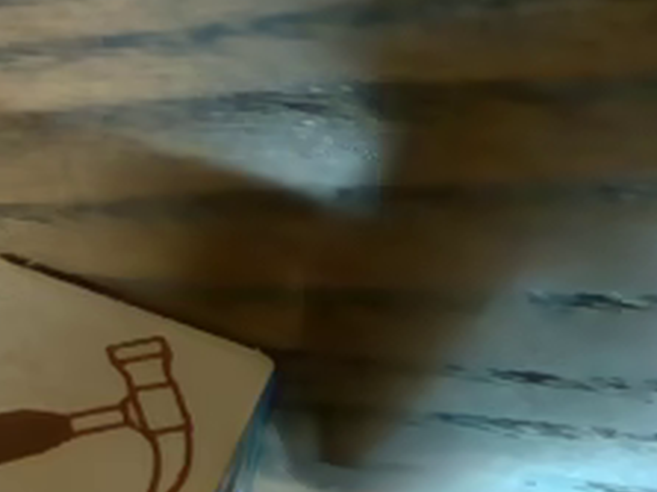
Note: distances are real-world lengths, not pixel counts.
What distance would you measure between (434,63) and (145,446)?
0.129 feet

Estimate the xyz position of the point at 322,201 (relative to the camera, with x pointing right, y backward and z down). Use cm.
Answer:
(-0.1, -8.0, -0.4)

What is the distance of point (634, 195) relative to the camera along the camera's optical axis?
72 mm

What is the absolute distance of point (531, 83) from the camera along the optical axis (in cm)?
6.8

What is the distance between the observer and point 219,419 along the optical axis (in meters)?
0.083

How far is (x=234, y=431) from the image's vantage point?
83mm

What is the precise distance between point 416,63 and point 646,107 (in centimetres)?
1.6

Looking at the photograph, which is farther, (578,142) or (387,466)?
(387,466)

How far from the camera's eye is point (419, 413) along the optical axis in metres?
0.092

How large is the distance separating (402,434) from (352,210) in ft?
0.086

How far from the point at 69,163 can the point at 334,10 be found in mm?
30

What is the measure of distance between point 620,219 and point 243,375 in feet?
0.118

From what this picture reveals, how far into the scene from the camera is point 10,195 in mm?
89

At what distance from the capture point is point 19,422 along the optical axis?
7.9cm

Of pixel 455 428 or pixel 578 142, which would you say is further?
pixel 455 428

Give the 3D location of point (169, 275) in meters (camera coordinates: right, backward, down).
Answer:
(-0.015, -0.090, 0.003)

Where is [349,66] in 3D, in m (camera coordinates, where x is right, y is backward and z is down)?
(0.001, -0.071, -0.013)

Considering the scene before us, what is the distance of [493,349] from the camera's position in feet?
0.277

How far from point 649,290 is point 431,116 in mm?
22

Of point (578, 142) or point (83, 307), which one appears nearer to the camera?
point (578, 142)

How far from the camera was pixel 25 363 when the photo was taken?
8.4 cm
